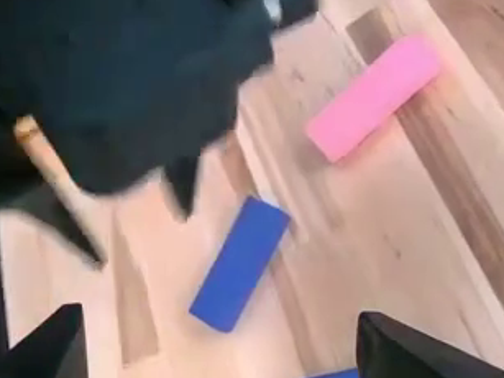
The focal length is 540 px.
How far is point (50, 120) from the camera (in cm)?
11.5
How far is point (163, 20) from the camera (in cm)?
11.8
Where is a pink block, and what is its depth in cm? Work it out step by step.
Position in the image: (406, 68)
Endpoints: (317, 145), (431, 45)
Apparent span = sqrt((431 - 317)^2 + (145 - 45)^2) = 152 px
Real span ≈ 7.6 cm
Depth = focal length * real span / apparent span = 540 * 7.6 / 152 = 27.0 cm
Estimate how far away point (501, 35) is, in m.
0.267
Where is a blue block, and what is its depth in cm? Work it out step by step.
Position in the image: (260, 225)
Endpoints: (209, 324), (270, 206)
Apparent span = sqrt((270 - 209)^2 + (324 - 206)^2) = 133 px
Real span ≈ 7.5 cm
Depth = focal length * real span / apparent span = 540 * 7.5 / 133 = 30.5 cm
